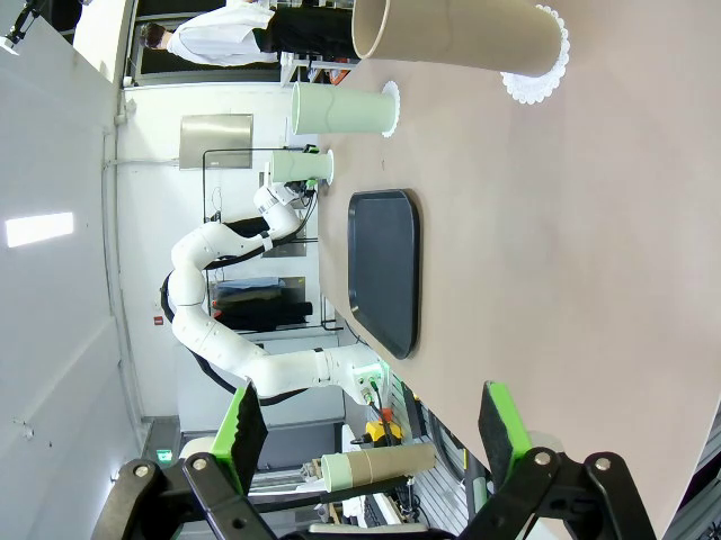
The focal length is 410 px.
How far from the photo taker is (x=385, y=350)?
72.1 centimetres

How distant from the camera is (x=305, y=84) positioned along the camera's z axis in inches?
22.45

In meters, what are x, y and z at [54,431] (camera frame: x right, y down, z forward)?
(-2.156, 1.046, 2.150)

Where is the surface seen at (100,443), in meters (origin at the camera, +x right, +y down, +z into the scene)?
(-2.410, 1.491, 3.027)

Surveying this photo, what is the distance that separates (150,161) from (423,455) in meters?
4.25

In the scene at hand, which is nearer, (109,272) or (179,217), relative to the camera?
(109,272)

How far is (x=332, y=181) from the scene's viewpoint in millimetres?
1033

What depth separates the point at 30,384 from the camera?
1.95 meters

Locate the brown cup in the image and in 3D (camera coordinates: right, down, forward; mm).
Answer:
(456, 39), at (67, -172, 248)

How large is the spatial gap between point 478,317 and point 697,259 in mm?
266

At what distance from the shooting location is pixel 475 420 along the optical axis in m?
0.45

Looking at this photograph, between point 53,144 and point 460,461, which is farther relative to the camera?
point 53,144

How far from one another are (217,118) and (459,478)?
14.138 ft

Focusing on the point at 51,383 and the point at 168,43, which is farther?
the point at 51,383

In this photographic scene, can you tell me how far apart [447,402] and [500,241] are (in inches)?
9.23

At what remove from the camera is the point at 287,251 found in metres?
4.43

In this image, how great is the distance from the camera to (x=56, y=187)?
2.46 meters

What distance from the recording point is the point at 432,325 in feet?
1.79
